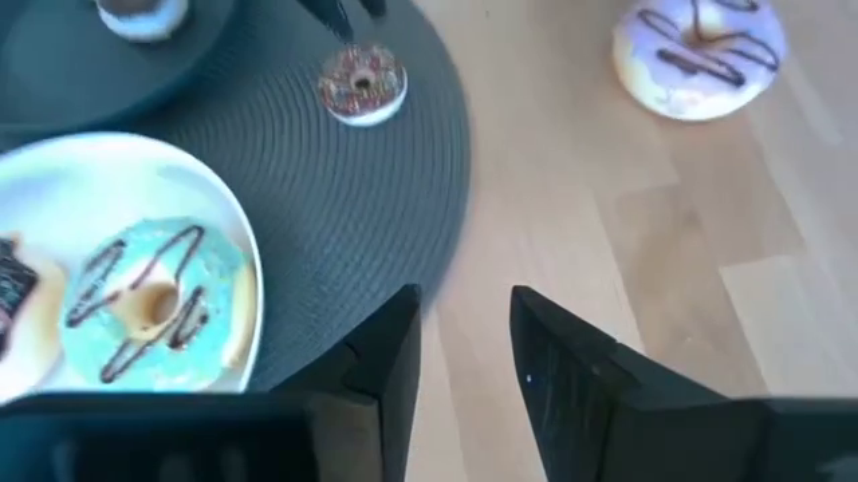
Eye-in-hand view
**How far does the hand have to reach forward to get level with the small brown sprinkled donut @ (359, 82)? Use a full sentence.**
Along the tool axis, the small brown sprinkled donut @ (359, 82) sits beyond the tool tip by 16.5 centimeters.

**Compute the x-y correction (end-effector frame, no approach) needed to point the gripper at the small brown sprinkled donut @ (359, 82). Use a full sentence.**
In the wrist camera view, aligning the jaws with the small brown sprinkled donut @ (359, 82) takes a move of 5.0 centimeters to the left and 5.3 centimeters up.

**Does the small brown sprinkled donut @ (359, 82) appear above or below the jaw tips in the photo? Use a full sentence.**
The small brown sprinkled donut @ (359, 82) appears above the jaw tips in the photo.

